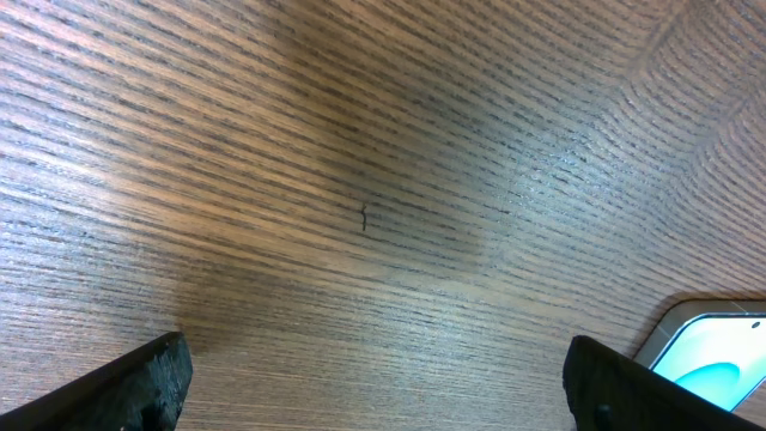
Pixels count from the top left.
the phone horizontal offset from tool tip (centimeters): right: 12.1
the phone depth along approach from the jaw tips (centimeters): 3.7
